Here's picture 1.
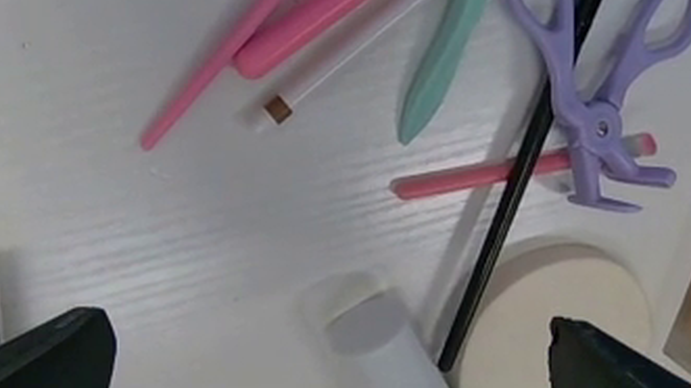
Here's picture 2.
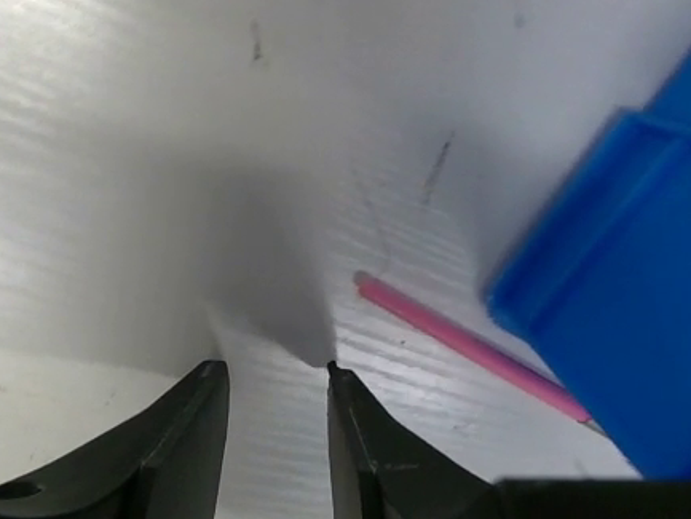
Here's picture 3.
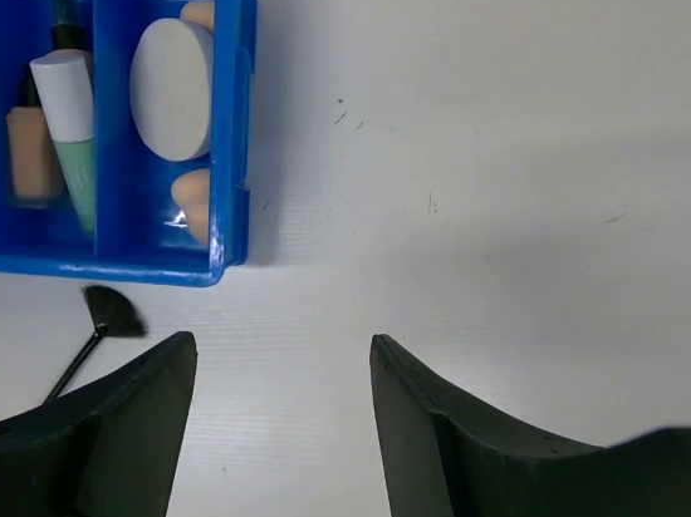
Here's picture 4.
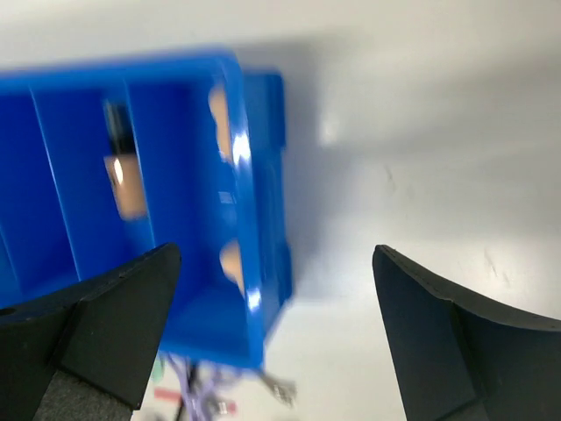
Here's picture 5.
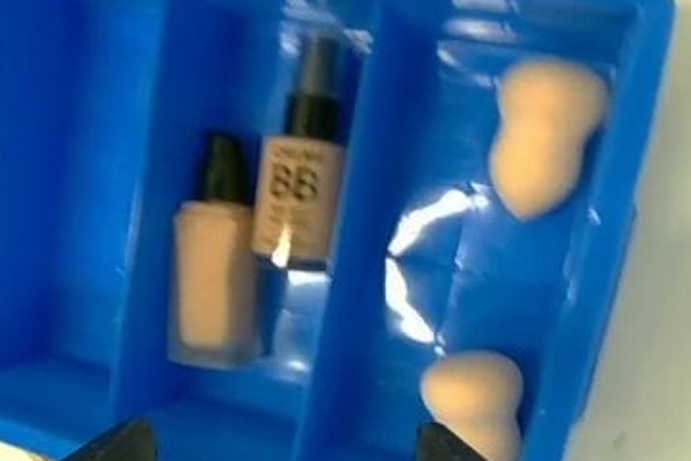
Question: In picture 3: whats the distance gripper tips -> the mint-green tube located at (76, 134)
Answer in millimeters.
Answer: 231

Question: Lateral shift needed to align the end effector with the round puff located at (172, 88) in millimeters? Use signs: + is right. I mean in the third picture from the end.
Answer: -76

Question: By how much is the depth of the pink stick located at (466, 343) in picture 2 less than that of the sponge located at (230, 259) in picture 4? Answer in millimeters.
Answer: 102

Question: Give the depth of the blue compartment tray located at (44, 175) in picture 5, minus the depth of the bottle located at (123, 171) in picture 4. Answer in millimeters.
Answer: 94

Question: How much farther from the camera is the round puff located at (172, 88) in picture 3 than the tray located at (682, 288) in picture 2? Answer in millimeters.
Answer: 200

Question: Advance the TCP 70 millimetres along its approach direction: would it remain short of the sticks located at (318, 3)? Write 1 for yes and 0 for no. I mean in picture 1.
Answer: 1

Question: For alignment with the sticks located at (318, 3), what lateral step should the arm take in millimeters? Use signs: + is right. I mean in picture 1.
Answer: -7

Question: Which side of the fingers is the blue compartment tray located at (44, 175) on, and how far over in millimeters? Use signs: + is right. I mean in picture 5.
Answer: -123

